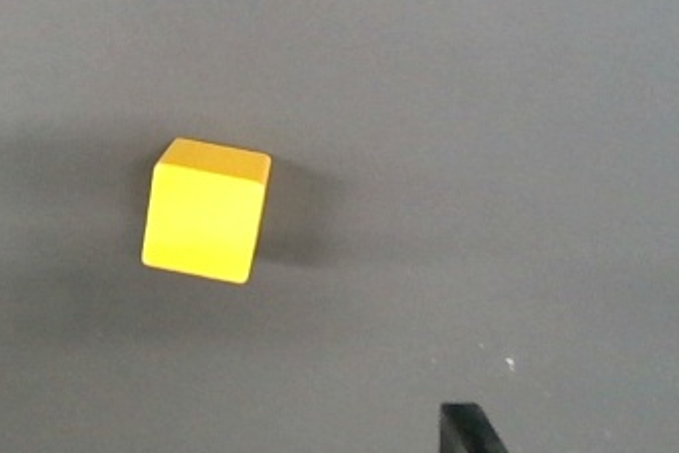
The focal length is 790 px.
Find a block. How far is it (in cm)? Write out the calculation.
Location: (207, 187)
Endpoints: (150, 199), (259, 219)
Apparent span = √((259 − 150)² + (219 − 199)²) = 111 px
True span ≈ 4.9 cm
Distance = focal length × true span / apparent span = 790 × 4.9 / 111 = 34.9 cm
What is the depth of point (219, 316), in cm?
41.4
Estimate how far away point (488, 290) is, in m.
0.40
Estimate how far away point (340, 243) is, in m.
0.40
